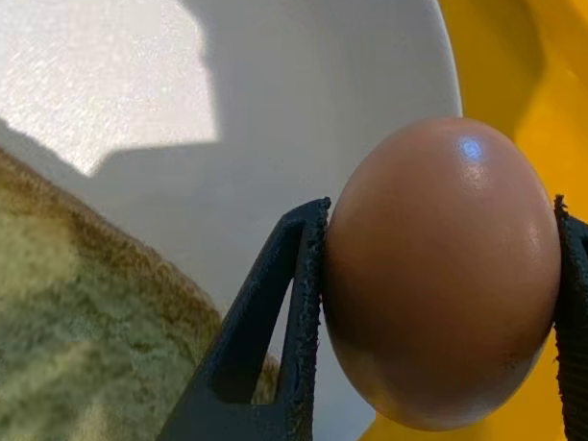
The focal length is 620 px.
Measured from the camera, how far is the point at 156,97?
0.146 meters

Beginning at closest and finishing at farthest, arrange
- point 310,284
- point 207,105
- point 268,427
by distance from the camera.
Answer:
point 268,427
point 310,284
point 207,105

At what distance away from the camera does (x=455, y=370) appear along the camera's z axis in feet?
0.309

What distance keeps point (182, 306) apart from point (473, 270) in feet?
0.228

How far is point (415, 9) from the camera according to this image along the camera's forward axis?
0.146 metres

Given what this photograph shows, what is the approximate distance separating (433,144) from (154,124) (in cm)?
7.2

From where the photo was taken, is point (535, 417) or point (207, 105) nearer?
point (207, 105)

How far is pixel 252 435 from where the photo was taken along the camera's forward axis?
0.249 feet

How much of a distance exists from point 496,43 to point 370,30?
4.7 centimetres

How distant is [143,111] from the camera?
145 mm

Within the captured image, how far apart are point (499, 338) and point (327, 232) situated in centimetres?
3.6

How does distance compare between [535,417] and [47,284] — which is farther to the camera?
[535,417]

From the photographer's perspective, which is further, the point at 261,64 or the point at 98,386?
the point at 261,64

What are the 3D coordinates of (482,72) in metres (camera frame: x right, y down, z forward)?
(0.056, -0.043, 0.178)

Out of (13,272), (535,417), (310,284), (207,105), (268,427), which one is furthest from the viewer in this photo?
(535,417)

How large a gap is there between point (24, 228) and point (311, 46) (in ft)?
0.254

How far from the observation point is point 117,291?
0.431ft

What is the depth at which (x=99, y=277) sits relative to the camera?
0.130 metres

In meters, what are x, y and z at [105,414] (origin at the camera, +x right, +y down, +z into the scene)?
(-0.039, 0.041, 0.134)

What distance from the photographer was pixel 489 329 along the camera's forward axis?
0.302 ft

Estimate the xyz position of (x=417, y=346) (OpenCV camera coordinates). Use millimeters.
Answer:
(20, 20, 95)

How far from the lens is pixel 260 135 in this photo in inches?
6.35

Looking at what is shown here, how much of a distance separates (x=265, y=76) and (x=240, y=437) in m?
0.102
